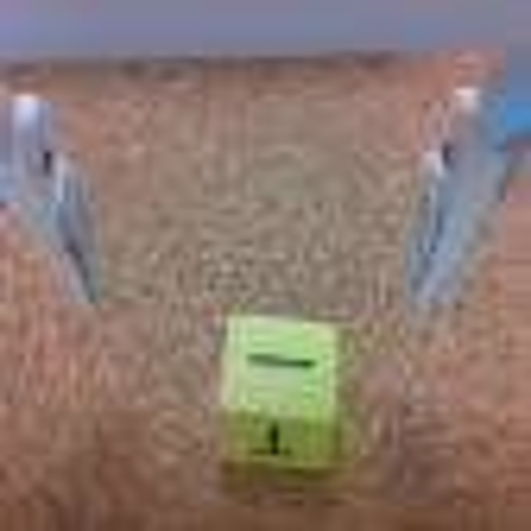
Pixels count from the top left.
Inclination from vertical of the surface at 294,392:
88 deg
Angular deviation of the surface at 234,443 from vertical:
1 deg
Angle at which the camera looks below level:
51 deg
